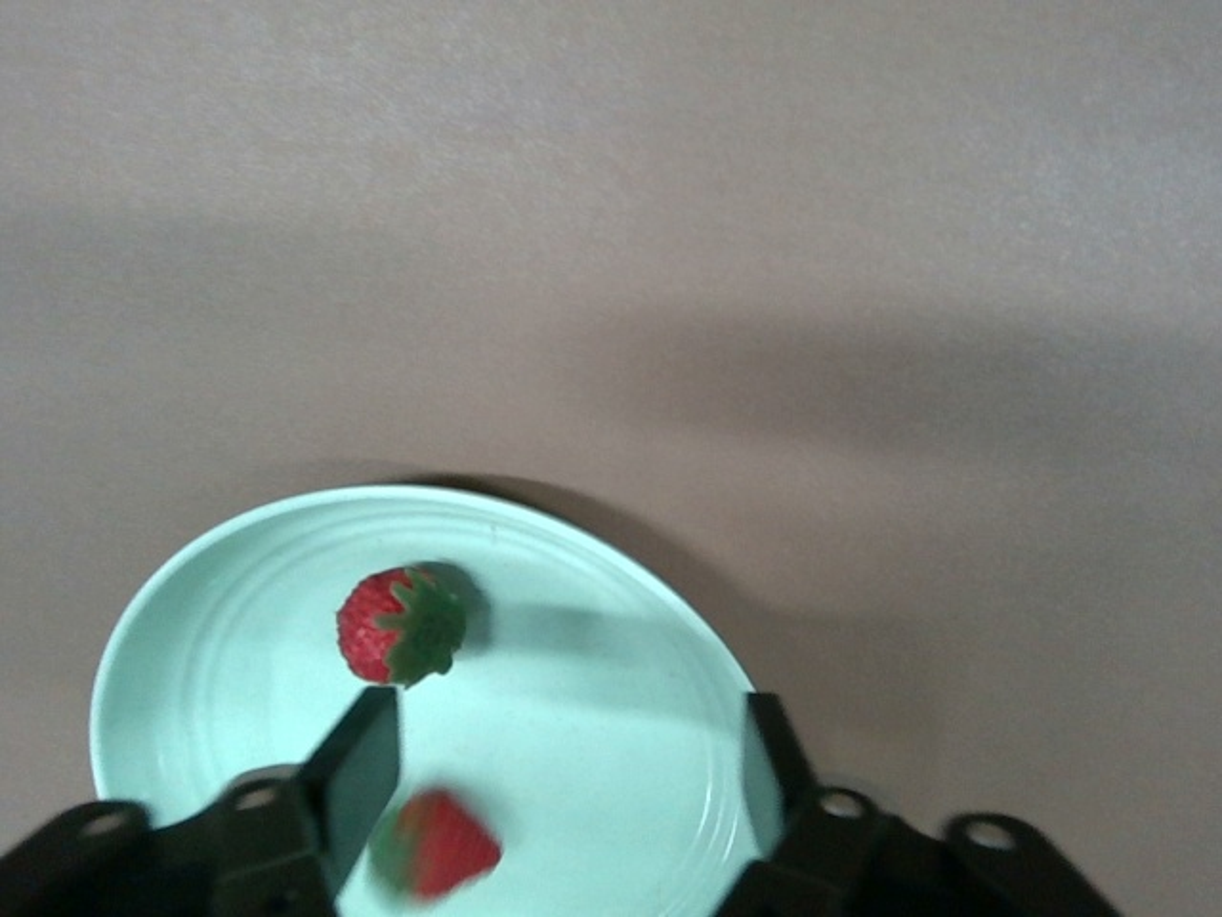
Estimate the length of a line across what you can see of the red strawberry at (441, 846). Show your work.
Actual span ≈ 3.0 cm
Opposite edges: (416, 797), (461, 883)
Span in the image = √((461 − 416)² + (883 − 797)²) = 97 px
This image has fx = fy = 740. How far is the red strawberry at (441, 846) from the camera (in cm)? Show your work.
Distance from the camera = focal length × actual span ÷ span in the image = 740 × 3.0 ÷ 97 = 22.9 cm
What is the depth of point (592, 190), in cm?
17.9
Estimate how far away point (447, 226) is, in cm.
18.4
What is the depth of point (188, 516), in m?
0.21
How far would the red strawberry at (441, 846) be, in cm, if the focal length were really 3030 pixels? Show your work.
Distance from the camera = focal length × actual span ÷ span in the image = 3030 × 3.0 ÷ 97 = 93.7 cm
